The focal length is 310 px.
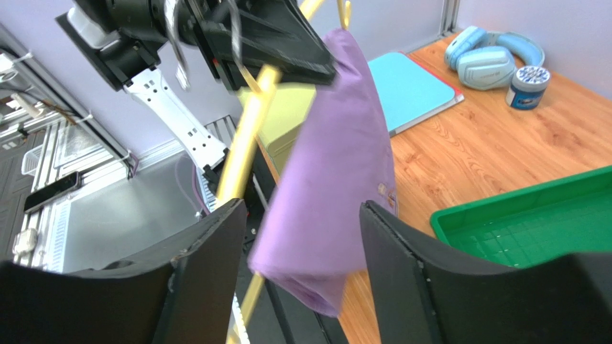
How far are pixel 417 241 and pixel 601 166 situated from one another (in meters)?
0.693

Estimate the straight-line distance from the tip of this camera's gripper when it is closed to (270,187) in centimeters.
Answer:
55.3

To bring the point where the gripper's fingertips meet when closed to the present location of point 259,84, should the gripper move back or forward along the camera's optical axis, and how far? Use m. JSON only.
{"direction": "forward", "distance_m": 0.058}

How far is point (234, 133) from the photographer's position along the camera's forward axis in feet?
2.728

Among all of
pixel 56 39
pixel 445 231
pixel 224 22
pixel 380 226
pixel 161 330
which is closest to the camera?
pixel 161 330

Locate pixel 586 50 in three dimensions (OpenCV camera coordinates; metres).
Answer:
(0.596, -0.253, 0.641)

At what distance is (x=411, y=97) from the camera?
74.1cm

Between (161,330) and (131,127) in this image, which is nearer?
(161,330)

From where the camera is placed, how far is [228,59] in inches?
8.22

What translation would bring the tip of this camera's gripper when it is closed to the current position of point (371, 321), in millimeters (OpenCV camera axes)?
(110, 220, 335)

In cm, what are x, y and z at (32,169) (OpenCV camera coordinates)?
(-82.0, -0.5, 92.9)

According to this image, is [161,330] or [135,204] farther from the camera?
[135,204]

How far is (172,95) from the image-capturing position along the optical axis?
52.8cm

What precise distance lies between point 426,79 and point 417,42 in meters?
0.264

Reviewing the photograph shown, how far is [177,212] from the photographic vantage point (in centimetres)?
70.4

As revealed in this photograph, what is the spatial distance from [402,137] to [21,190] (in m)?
1.054

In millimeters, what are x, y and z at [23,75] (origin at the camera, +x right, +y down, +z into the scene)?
(-546, -187, 598)

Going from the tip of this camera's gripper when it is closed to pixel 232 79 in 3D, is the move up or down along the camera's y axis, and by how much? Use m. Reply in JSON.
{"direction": "up", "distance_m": 0.084}

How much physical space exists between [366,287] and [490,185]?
308 millimetres

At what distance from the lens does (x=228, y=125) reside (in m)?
0.856

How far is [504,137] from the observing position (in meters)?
0.638

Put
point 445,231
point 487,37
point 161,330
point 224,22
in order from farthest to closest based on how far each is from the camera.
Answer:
point 487,37 → point 445,231 → point 224,22 → point 161,330

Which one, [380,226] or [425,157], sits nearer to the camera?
[380,226]

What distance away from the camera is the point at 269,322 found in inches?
20.19

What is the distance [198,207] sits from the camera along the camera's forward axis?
70.1 cm

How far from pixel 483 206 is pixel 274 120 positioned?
383mm

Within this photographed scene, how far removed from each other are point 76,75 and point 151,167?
10.60 inches
